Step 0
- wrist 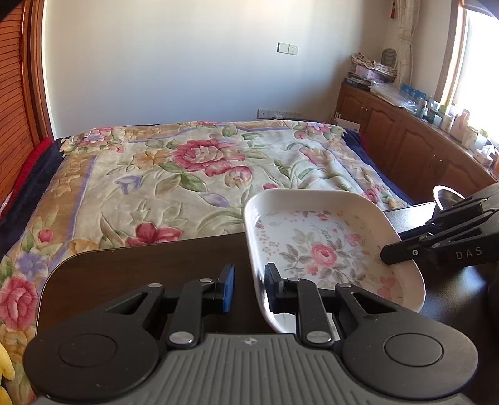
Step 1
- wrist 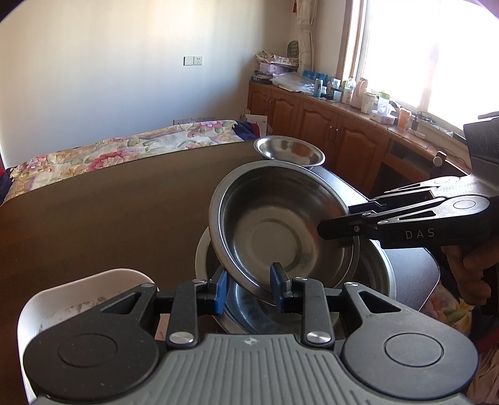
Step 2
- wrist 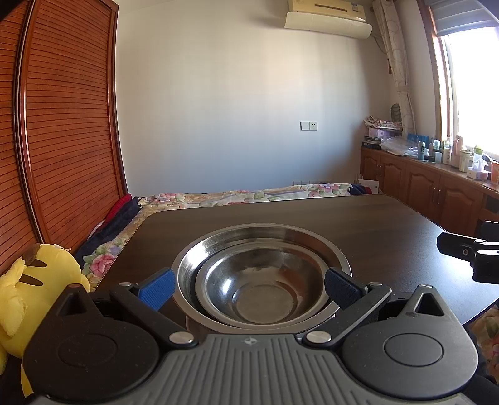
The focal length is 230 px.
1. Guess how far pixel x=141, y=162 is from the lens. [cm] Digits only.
200.3
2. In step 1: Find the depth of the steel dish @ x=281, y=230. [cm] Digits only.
19.8
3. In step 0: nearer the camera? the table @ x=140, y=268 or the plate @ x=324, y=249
table
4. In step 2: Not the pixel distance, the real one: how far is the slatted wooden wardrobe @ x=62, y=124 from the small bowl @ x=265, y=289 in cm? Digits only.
96.4
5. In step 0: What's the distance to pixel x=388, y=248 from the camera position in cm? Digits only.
16.7
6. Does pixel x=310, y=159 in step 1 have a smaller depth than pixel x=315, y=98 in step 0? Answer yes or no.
Yes.
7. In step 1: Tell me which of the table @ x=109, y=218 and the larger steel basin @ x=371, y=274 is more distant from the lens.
table
